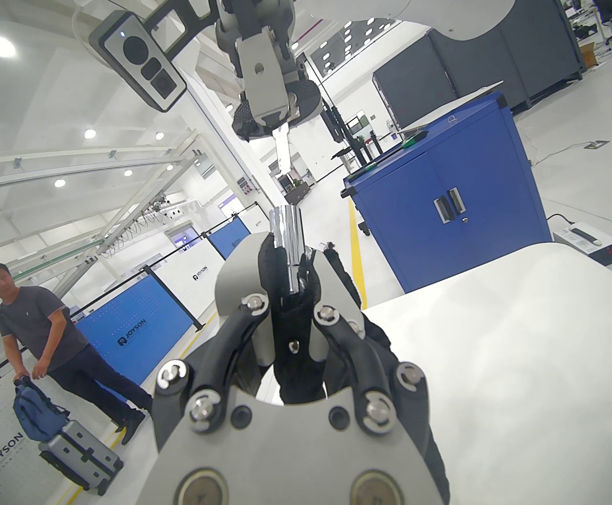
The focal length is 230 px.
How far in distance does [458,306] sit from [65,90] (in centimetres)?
565.0

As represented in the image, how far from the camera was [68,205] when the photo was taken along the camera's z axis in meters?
4.609

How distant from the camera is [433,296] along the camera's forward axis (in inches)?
17.91

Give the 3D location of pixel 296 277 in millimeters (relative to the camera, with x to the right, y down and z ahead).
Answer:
(2, 11, 119)

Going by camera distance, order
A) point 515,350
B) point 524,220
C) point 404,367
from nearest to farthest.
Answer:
point 404,367 → point 515,350 → point 524,220

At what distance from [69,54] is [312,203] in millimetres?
5524

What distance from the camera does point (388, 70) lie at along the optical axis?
3.259 m

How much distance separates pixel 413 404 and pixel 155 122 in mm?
6861

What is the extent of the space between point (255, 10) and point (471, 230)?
109.8 cm

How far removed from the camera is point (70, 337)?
1.622 m

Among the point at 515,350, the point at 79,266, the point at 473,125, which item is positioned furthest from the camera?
the point at 79,266

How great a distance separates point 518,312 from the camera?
324 mm

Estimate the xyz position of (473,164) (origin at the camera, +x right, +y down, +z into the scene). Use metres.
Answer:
(0.684, -0.348, 0.832)

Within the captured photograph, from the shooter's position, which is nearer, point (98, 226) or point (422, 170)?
point (422, 170)

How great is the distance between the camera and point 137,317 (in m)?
2.737

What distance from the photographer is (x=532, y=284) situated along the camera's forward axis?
13.54 inches

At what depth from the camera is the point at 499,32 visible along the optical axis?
2731 mm

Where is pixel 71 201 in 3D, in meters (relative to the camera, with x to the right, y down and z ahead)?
(-4.729, -1.174, 4.607)

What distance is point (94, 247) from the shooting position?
5317 millimetres

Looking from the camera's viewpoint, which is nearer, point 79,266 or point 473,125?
point 473,125

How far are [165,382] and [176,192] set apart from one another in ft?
24.341

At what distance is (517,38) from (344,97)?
3.251 metres

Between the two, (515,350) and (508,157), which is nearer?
(515,350)
